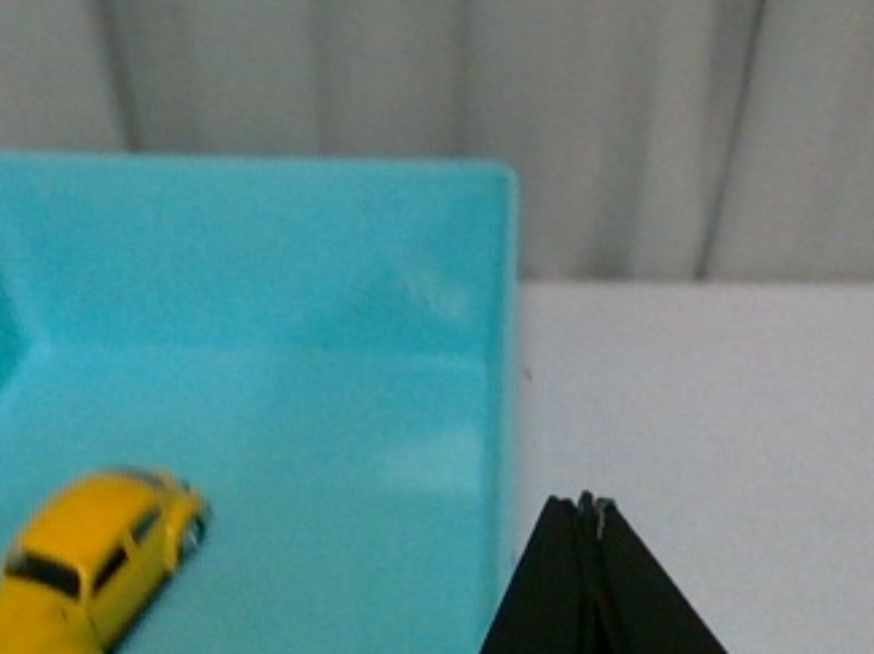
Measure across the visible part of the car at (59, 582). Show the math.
True size ≈ 4.8 cm
Edges: (11, 546), (125, 631)
Size in pixels = √((125 − 11)² + (631 − 546)²) = 142 px
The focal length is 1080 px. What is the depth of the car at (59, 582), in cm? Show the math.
Distance = focal length × true size / size in pixels = 1080 × 4.8 / 142 = 36.5 cm
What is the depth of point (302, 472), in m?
0.446
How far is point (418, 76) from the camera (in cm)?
50.3
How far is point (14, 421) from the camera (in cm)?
47.1
